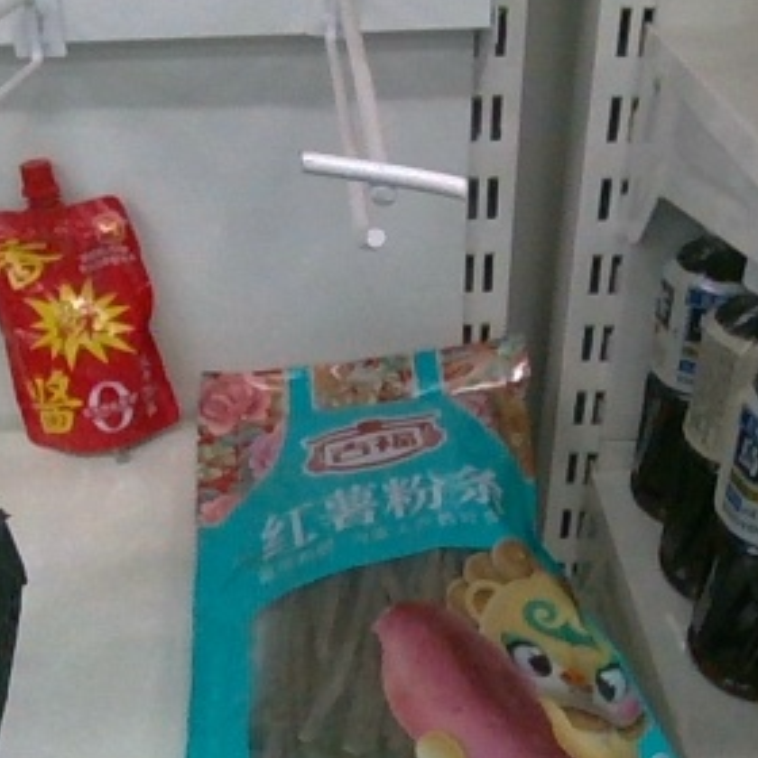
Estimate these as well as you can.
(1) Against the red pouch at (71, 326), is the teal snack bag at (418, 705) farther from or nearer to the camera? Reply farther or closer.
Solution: closer
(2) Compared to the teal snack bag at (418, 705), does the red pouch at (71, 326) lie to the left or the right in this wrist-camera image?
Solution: left
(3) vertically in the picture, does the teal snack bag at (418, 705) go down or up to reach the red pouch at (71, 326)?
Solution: up
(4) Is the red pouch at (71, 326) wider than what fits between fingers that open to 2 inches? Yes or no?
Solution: yes
